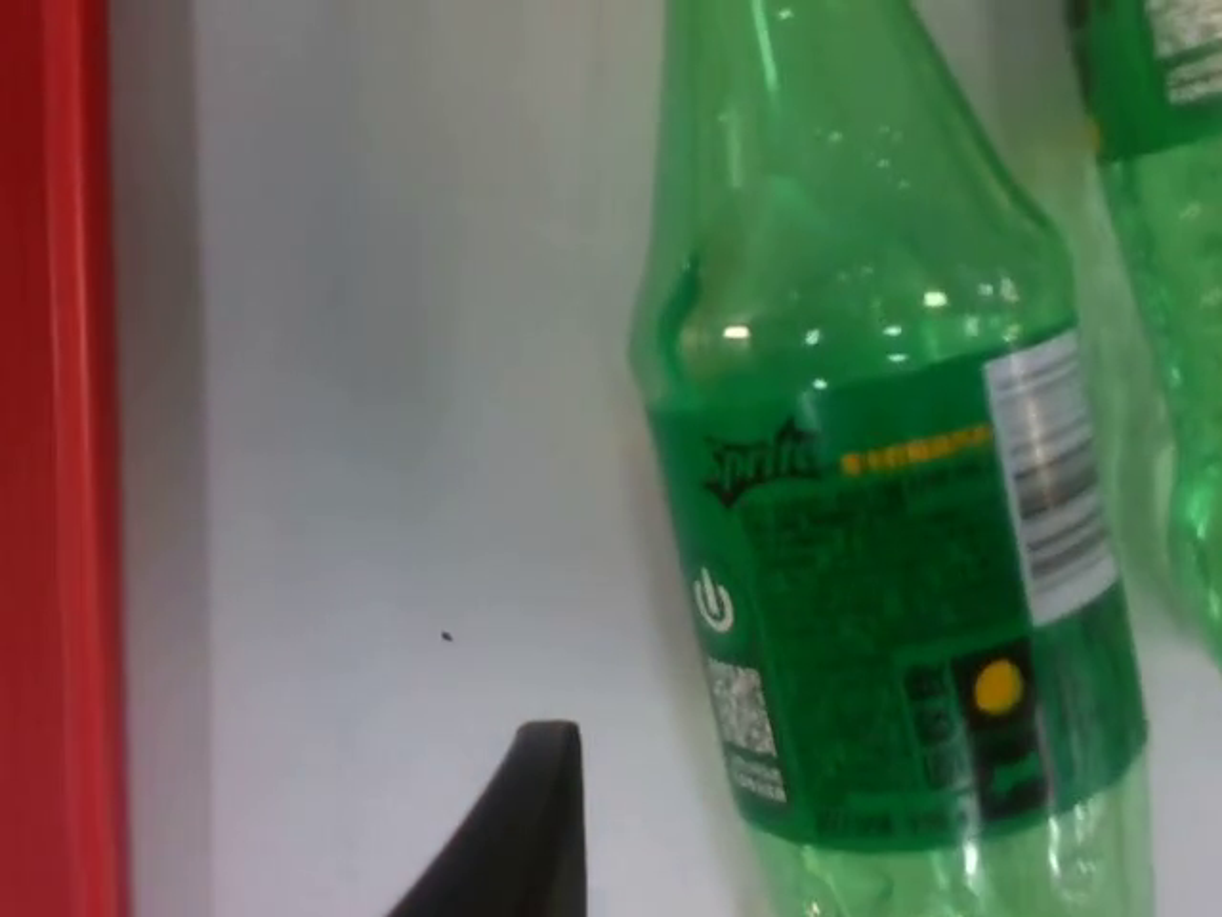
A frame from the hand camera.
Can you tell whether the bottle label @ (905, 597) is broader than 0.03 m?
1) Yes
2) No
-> 1)
